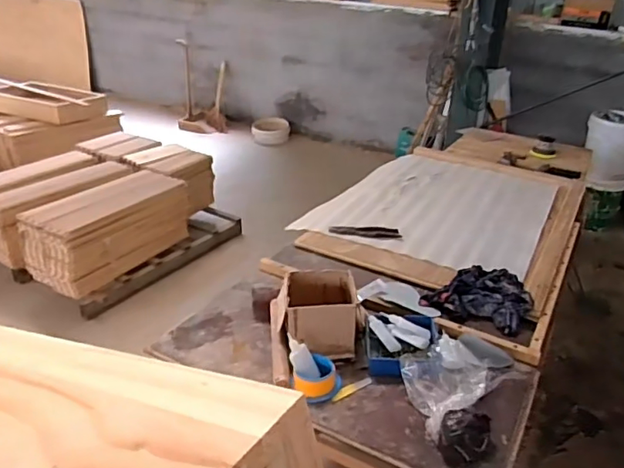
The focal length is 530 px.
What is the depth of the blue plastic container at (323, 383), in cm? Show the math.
Opposite edges: (334, 365), (306, 402)
True size ≈ 8.4 cm
Size in the image = √((334 − 306)² + (402 − 365)²) = 46 px
Depth = focal length × true size ÷ size in the image = 530 × 8.4 ÷ 46 = 96.8 cm
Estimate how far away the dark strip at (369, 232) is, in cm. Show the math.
Opposite edges: (328, 229), (400, 234)
True size ≈ 20.1 cm
Size in the image = √((400 − 328)² + (234 − 229)²) = 72 px
Depth = focal length × true size ÷ size in the image = 530 × 20.1 ÷ 72 = 148.0 cm
